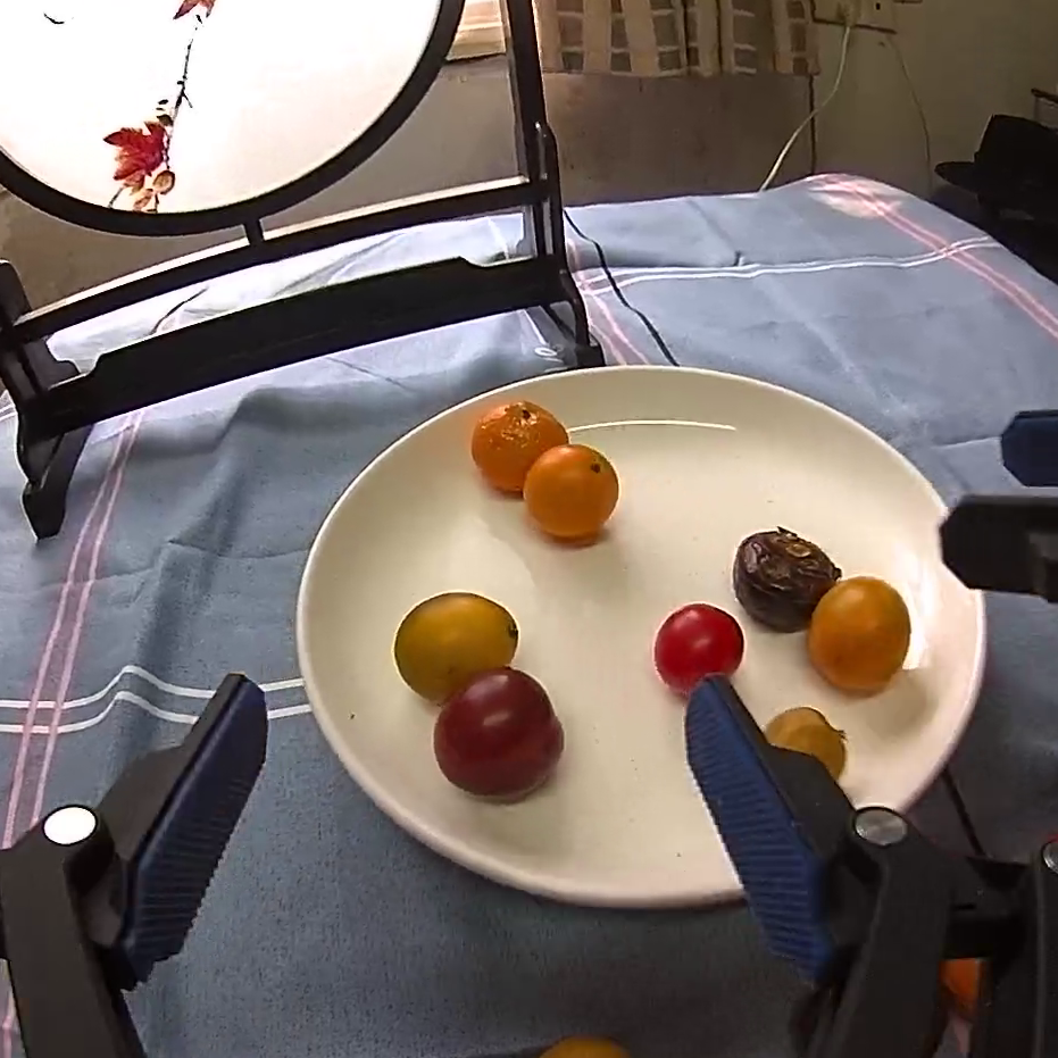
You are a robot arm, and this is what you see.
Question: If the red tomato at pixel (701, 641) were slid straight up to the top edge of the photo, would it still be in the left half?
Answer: no

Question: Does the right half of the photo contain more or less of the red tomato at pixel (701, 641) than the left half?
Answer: more

